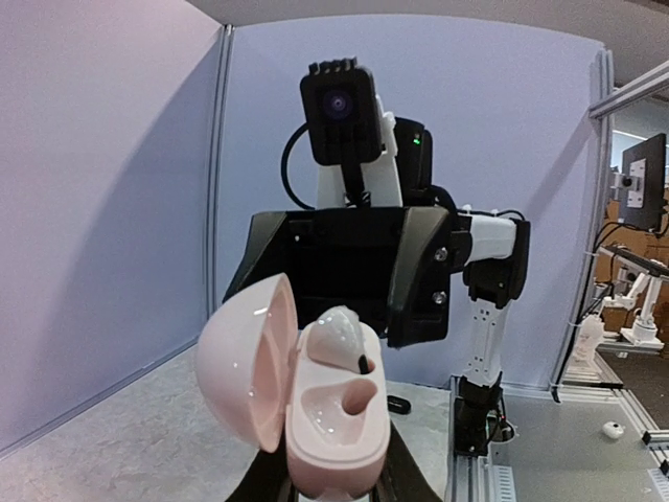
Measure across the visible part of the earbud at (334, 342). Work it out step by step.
Physical span ≈ 1.3 cm
Endpoints: (306, 348), (362, 338)
Span in the image = √((362 - 306)² + (348 - 338)²) = 57 px
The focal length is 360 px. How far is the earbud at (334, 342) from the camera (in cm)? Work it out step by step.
Depth = focal length × physical span / span in the image = 360 × 1.3 / 57 = 8.2 cm
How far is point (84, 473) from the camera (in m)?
0.410
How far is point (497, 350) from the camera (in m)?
0.556
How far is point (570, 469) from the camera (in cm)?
49.6
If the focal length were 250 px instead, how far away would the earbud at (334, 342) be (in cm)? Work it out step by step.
Depth = focal length × physical span / span in the image = 250 × 1.3 / 57 = 5.7 cm
